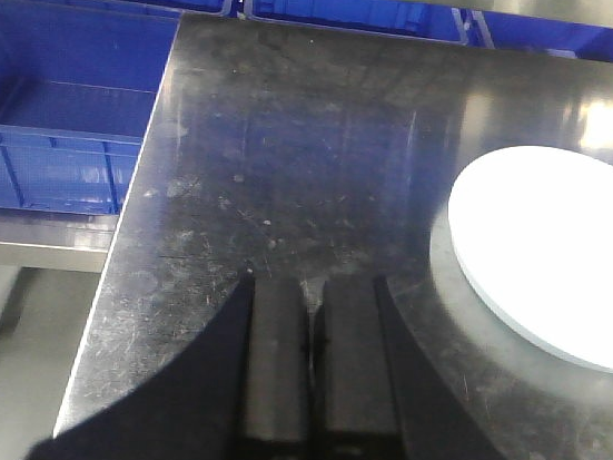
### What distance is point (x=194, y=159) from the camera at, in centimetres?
39.3 centimetres.

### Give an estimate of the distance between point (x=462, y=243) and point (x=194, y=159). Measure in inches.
7.6 inches.

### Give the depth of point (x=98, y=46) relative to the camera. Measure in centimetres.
96.7 centimetres.

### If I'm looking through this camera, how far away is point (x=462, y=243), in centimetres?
35.6 centimetres.

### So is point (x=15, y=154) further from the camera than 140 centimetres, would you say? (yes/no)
No.

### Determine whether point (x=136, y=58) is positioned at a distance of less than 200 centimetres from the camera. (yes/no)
Yes.

